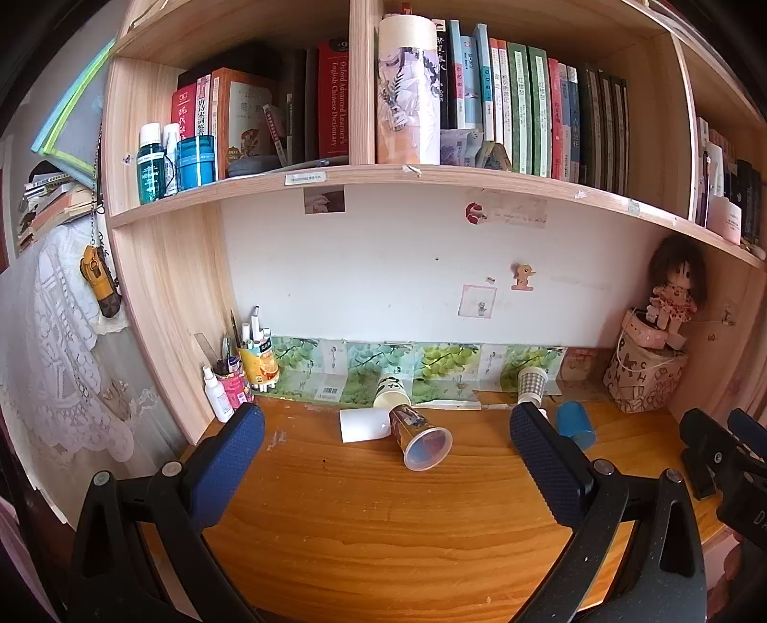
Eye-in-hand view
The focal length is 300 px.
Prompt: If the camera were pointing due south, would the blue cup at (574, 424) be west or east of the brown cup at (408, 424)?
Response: west

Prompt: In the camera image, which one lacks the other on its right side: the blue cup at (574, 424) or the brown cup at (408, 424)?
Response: the blue cup

